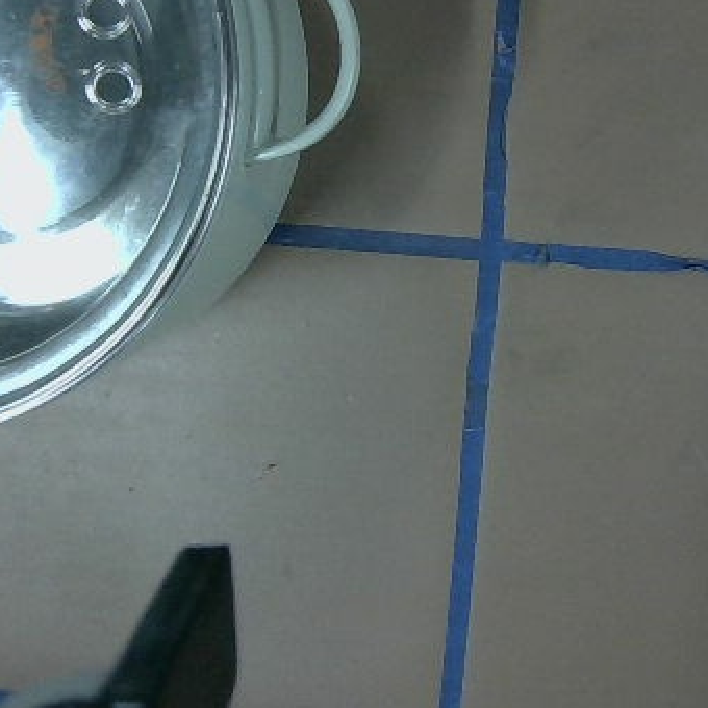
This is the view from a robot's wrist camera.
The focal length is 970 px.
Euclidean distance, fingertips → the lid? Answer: 289 millimetres
